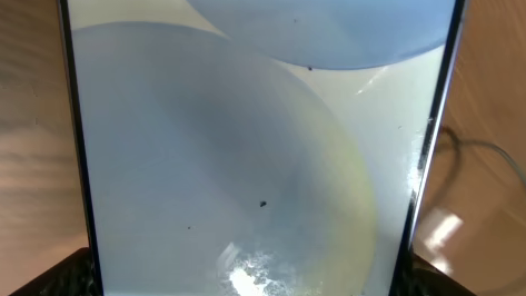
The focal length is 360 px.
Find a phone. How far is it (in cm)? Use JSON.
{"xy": [263, 49], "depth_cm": 7.2}
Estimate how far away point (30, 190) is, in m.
0.158
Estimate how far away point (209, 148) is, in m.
0.079
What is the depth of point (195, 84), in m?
0.074
